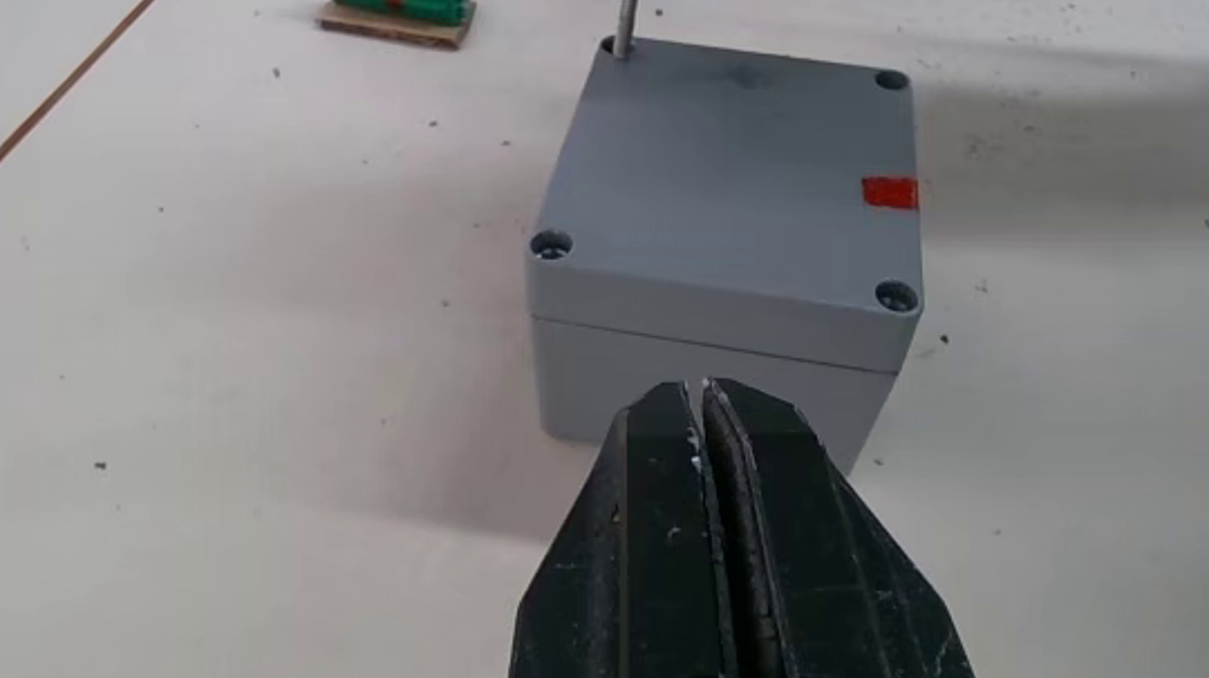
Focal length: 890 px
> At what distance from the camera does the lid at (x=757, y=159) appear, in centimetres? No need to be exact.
17 centimetres
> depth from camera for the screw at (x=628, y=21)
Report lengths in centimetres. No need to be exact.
18 centimetres
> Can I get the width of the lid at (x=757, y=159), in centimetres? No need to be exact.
7 centimetres
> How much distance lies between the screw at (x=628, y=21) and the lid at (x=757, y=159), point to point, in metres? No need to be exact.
0.04 metres
